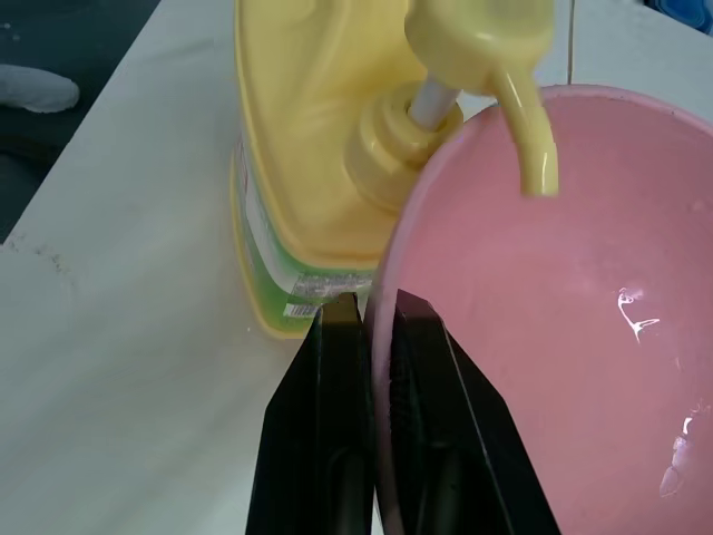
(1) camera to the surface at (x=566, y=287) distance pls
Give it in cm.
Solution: I'd estimate 13.5 centimetres.
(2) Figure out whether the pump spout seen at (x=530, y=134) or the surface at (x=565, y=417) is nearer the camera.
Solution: That's the pump spout seen at (x=530, y=134).
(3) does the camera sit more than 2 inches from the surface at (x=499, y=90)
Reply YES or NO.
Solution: YES.
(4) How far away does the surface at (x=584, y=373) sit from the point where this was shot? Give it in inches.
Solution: 5.3 inches.
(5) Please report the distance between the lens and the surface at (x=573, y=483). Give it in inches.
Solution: The camera is 5.1 inches from the surface at (x=573, y=483).
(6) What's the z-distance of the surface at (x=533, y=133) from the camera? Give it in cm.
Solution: Close to 7.7 centimetres.
